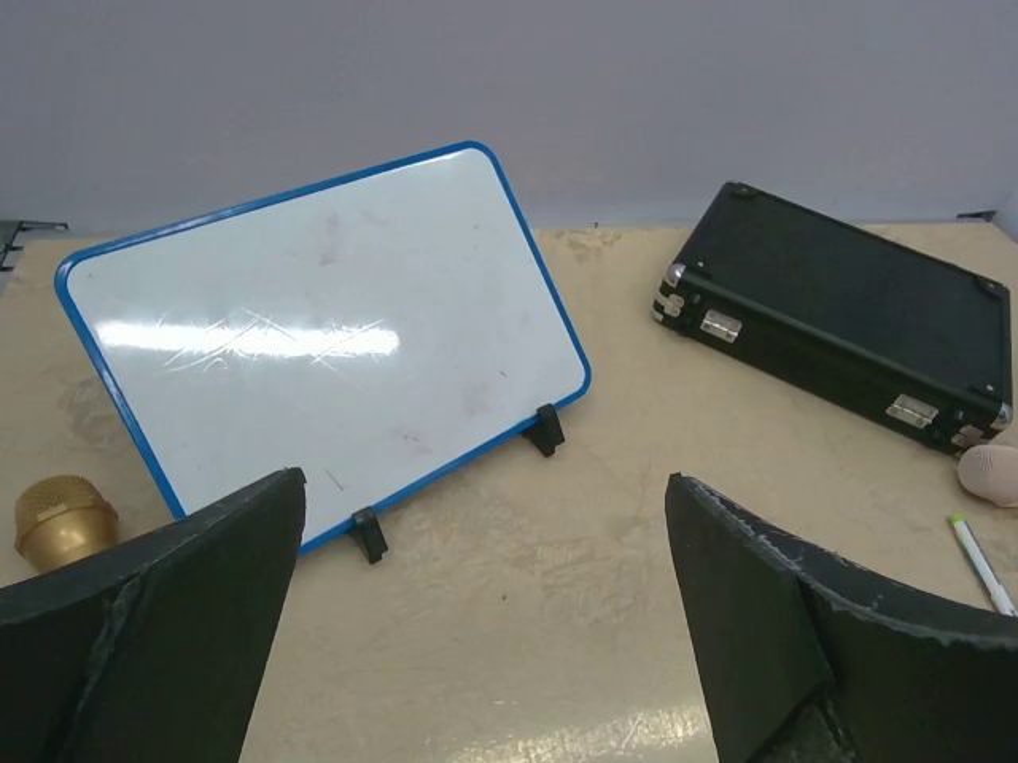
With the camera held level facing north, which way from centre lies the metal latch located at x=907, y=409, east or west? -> east
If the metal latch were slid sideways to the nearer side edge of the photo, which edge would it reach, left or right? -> right
